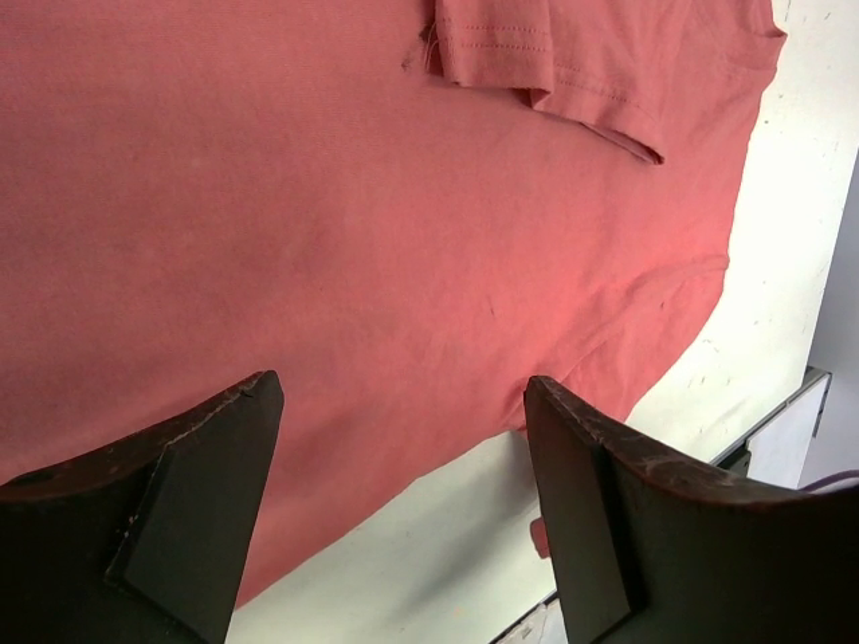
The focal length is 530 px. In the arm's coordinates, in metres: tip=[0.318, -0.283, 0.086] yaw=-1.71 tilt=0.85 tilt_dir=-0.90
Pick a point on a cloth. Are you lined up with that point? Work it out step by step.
Cloth: pixel (246, 187)
Going straight down, the gripper lands at: (301, 330)
Gap right in the picture: about -0.016 m
Gap up in the picture: about 0.052 m
Picture right, in the arm's axes = (cos(yaw), sin(yaw)) = (cos(-1.71), sin(-1.71)) = (-0.139, -0.990)
Picture up, in the arm's axes = (-sin(yaw), cos(yaw)) = (0.990, -0.139)
Move = gap right * picture right + gap up * picture up = -0.016 * (-0.139, -0.990) + 0.052 * (0.990, -0.139) = (0.054, 0.009) m
New position = tip + move = (0.318, -0.283) + (0.054, 0.009) = (0.372, -0.274) m
Length of the move = sqrt(0.054^2 + 0.009^2) = 0.055 m
Lined up (within 0.02 m)? 0.055 >= 0.02, so no
